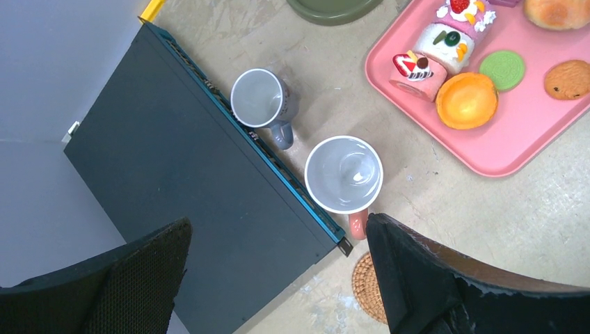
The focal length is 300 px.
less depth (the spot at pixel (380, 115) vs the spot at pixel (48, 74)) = The spot at pixel (380, 115)
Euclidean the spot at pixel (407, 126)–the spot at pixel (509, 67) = 12.5 cm
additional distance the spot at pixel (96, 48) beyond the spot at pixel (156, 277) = 40.9 cm
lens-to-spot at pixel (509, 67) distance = 33.0 cm
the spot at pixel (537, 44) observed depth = 32.4 cm
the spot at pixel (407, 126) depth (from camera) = 37.9 cm
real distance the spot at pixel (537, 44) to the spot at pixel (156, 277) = 41.9 cm
